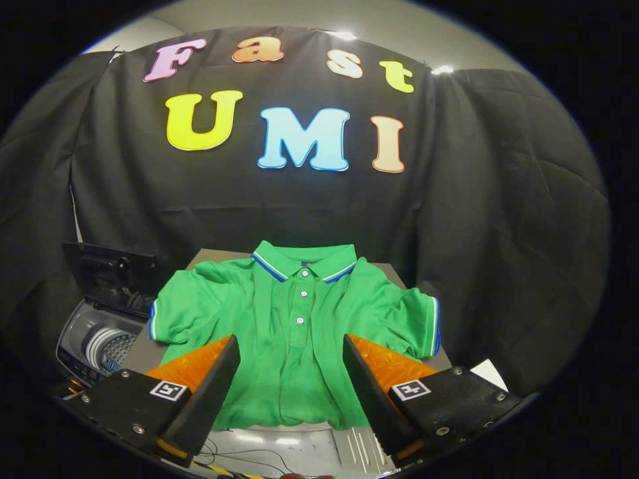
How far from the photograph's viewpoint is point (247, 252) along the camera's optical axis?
90.3 centimetres

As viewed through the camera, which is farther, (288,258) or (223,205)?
(223,205)

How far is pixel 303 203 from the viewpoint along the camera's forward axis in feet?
2.872

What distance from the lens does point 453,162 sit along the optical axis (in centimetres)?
75.8

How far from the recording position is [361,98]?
71.0cm

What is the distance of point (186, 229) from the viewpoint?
2.562ft

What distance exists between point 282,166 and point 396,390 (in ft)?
2.810

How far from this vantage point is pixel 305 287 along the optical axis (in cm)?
29.9

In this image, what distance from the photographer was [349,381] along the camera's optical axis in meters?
0.162

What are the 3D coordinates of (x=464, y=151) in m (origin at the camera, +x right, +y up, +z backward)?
(0.635, 0.436, -0.704)

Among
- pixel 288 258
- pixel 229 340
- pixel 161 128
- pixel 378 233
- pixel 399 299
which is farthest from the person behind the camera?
pixel 378 233

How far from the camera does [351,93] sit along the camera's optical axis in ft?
2.281

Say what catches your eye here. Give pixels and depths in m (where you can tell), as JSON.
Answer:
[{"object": "shirt", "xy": [291, 319], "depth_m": 0.234}, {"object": "washer", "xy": [98, 346]}]

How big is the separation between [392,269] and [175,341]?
39.6 cm

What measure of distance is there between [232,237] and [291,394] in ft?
2.684

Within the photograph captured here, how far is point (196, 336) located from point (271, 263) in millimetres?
183

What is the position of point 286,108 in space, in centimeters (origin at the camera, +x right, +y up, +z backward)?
(-11.1, 59.0, -70.1)

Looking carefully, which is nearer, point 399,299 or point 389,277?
point 399,299
